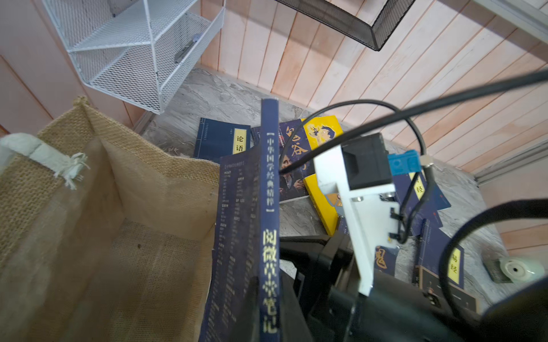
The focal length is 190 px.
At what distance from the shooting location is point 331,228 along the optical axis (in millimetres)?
425

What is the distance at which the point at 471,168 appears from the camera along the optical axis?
2.503 ft

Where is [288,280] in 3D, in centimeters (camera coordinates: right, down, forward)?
(0.9, 4.4, 8.6)

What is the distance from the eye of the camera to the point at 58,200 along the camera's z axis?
19.8 cm

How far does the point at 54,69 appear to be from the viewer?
0.27m

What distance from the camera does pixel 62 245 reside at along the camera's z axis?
22.0cm

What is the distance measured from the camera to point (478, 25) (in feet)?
1.47

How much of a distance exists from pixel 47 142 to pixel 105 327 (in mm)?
256

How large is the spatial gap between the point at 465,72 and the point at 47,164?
857 mm

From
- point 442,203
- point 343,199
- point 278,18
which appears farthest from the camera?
point 442,203

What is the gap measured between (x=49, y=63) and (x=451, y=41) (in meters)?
0.81

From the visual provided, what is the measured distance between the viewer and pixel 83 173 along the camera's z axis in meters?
0.22

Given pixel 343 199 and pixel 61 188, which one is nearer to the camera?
pixel 343 199

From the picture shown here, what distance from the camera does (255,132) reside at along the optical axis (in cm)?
50.6

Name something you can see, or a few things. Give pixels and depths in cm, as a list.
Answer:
- navy book [270,193]: 8.2 cm

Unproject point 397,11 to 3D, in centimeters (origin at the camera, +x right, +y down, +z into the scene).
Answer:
(23.7, -28.3, 35.2)

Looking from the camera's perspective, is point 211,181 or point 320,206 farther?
point 320,206

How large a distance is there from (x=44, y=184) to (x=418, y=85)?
80.4 centimetres
